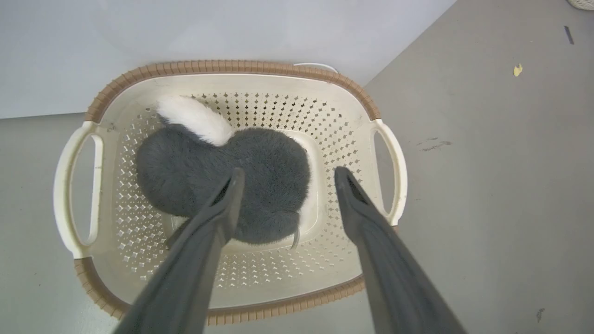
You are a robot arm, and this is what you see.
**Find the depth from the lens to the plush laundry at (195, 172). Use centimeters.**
24.7

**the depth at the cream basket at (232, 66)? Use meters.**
0.235

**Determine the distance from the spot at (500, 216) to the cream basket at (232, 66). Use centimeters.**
57.5

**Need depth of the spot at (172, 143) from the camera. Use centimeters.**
25.1

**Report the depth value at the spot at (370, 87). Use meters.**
0.442

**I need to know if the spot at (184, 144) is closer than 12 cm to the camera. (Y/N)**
N

